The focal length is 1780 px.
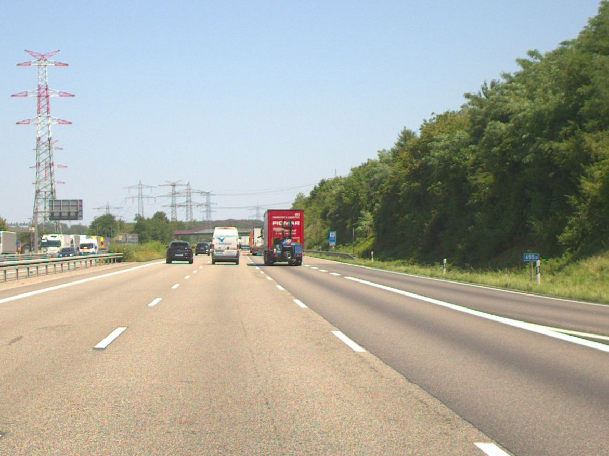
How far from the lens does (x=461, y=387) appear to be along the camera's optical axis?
63.9 feet

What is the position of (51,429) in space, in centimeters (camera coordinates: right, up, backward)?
(-207, -164, -1450)

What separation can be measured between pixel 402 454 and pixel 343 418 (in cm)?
281

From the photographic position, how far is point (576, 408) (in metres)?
17.1

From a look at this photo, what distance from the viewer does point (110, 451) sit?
13.0 meters

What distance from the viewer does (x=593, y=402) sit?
17.8 m

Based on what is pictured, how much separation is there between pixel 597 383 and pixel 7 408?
7459 mm

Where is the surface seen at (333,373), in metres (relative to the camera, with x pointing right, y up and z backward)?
(0.34, -1.73, -21.29)

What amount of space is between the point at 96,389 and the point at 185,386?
1.01 metres

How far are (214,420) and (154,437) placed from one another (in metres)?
1.43

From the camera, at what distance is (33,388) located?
1842 centimetres

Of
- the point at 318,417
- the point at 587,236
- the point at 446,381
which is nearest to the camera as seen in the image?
the point at 318,417

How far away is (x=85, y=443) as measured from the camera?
44.4 ft

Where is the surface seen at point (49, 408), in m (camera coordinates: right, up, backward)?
(-2.35, -1.66, -16.33)

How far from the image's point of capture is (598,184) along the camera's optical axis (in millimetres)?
78224

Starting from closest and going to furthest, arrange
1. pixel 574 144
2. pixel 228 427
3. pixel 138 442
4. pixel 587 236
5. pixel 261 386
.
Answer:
pixel 138 442
pixel 228 427
pixel 261 386
pixel 587 236
pixel 574 144

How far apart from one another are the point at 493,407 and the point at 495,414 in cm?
63

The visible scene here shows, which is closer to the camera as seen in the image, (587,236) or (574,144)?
(587,236)

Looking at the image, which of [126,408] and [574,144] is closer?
[126,408]

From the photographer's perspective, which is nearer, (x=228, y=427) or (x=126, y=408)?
(x=228, y=427)

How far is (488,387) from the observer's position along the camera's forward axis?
774 inches

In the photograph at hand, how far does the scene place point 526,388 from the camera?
1967cm

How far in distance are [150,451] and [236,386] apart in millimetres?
6126
